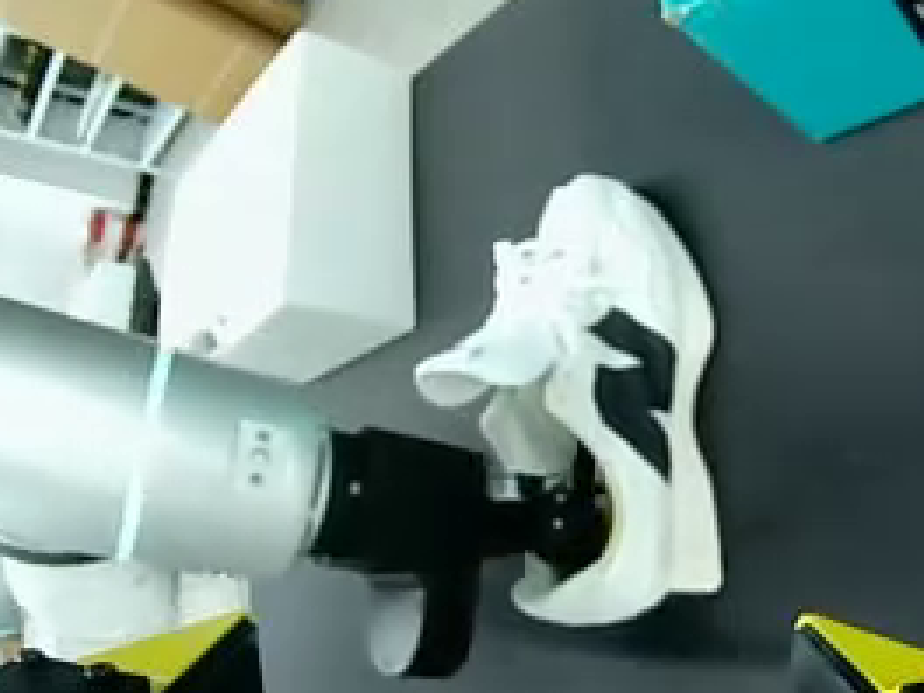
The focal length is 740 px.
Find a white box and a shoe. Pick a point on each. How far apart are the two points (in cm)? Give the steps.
White box: pixel (288, 278), depth: about 60.1 cm
Shoe: pixel (589, 348), depth: about 41.6 cm
Gap in the image plane: about 24.6 cm
Depth gap = 60.1 - 41.6 = 18.5 cm
Distance = sqrt(gap in the image plane^2 + depth gap^2) = sqrt(24.6^2 + 18.5^2) = 30.8 cm
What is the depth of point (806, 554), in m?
0.389
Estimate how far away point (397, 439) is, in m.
0.341
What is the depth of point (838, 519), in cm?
37.8
